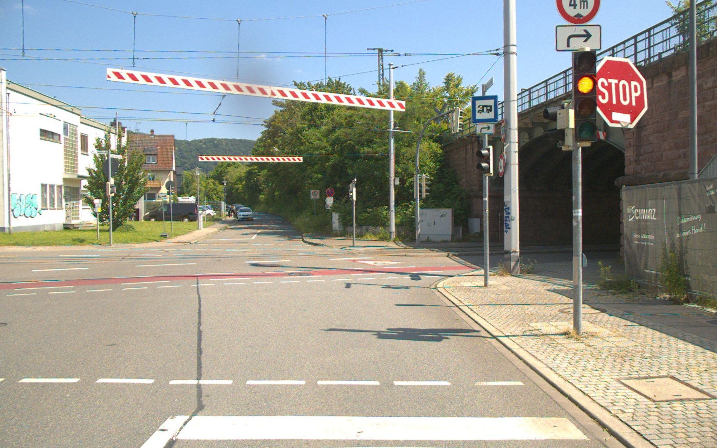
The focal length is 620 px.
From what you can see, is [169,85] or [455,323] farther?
[169,85]

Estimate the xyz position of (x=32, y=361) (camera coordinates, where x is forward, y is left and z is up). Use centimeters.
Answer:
(655, 344, -139)

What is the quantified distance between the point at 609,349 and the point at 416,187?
24841 millimetres

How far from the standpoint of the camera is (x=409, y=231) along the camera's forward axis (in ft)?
116

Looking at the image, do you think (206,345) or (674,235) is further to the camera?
(674,235)

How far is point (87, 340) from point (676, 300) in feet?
29.7

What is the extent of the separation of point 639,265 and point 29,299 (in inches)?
458

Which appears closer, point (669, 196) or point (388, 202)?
point (669, 196)

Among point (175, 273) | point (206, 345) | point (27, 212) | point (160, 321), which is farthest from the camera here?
point (27, 212)

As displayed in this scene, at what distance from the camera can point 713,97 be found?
15.6m

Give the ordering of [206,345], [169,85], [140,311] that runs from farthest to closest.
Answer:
[169,85]
[140,311]
[206,345]

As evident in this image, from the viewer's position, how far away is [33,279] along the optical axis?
14.9 meters

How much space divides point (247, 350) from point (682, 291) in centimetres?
735

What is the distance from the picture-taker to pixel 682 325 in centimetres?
826

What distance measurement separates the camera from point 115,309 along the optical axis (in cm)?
1023

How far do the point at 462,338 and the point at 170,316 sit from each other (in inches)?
176

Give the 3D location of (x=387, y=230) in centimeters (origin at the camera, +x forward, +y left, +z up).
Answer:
(3598, -172, -34)

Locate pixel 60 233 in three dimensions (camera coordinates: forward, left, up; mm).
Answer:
(34910, 16794, -496)

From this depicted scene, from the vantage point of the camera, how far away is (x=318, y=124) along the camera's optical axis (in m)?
42.3

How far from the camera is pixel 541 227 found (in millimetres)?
35279

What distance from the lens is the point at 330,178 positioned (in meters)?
40.7

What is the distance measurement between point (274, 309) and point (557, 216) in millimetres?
28662

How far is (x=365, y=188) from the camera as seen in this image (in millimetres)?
38565
